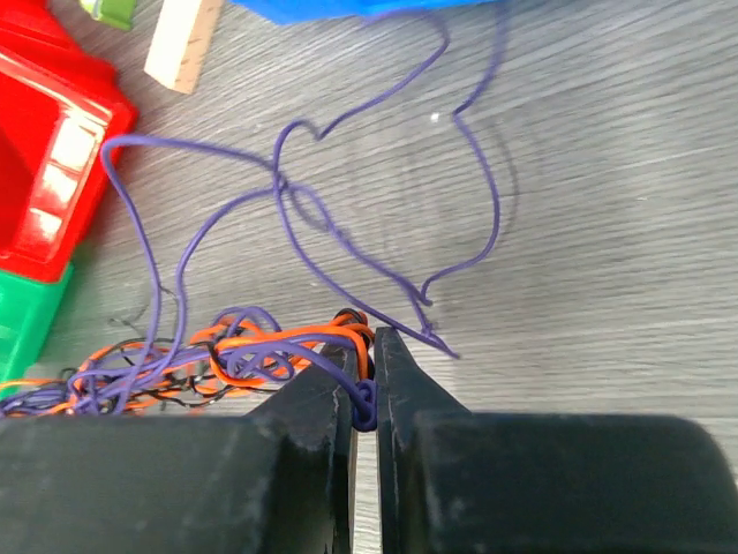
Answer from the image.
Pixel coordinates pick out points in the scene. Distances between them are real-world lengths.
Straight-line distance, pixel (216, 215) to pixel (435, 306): 12.8 cm.
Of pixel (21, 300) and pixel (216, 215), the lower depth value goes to pixel (216, 215).
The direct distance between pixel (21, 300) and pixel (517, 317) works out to 29.2 cm.
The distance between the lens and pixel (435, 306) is 20.3 cm.
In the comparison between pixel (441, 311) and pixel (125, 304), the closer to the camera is pixel (441, 311).
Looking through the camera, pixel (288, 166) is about 23.6 cm away.
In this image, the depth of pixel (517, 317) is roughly 18.6 cm.
